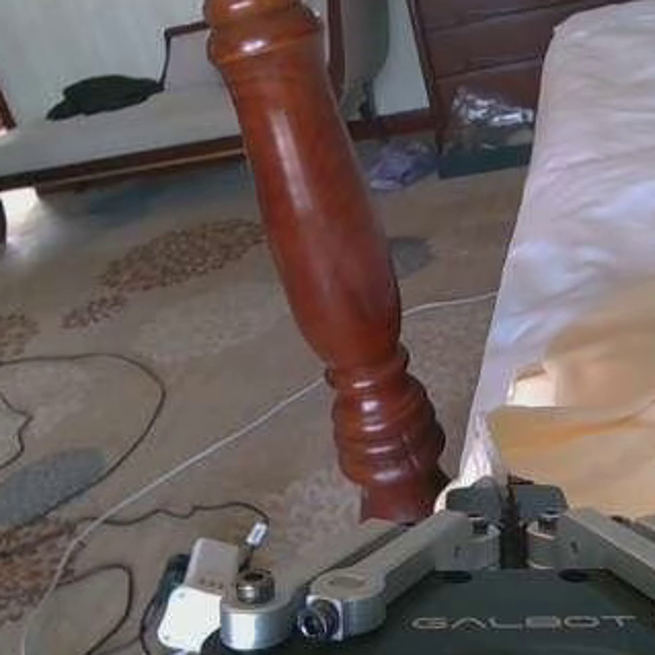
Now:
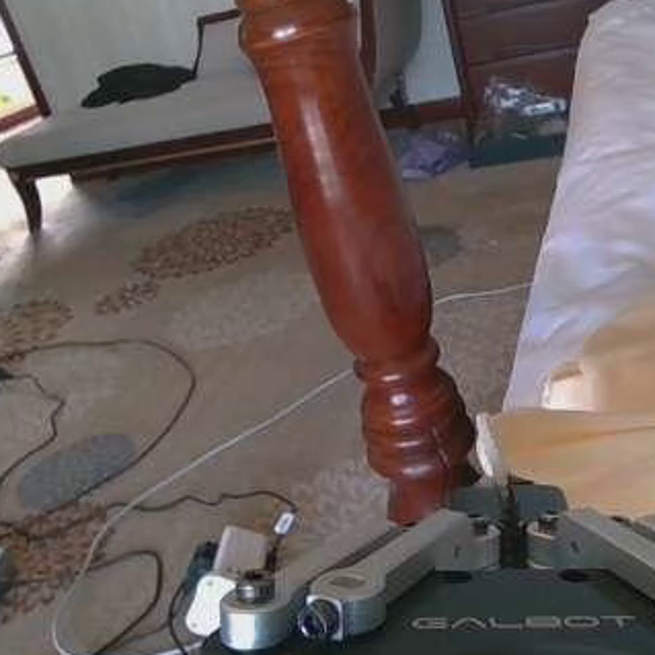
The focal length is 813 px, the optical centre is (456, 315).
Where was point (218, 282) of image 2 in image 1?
[188, 294]
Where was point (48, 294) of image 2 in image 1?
[14, 309]
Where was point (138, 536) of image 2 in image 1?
[108, 551]
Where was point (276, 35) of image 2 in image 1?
[244, 49]
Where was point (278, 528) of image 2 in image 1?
[250, 539]
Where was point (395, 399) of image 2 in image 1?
[366, 405]
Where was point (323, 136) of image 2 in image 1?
[292, 147]
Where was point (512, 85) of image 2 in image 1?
[480, 96]
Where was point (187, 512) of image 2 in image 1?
[159, 525]
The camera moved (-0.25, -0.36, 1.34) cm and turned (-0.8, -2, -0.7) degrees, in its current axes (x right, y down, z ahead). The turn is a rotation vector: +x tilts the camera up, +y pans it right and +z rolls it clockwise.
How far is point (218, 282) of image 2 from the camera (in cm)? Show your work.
In image 1: (188, 294)
Lens distortion: small
Without the rotation = (188, 294) rotated by (0.8, 2, 0.7) degrees = (219, 280)
Parallax in y = 280 − 282 = -2 px, too small to triangulate
Depth ≈ 247.2 cm
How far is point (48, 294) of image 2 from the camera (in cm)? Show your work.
In image 1: (14, 309)
Lens distortion: small
Without the rotation = (14, 309) rotated by (0.8, 2, 0.7) degrees = (50, 293)
Parallax in x = 50 − 48 = 2 px, too small to triangulate
Depth ≈ 271.0 cm
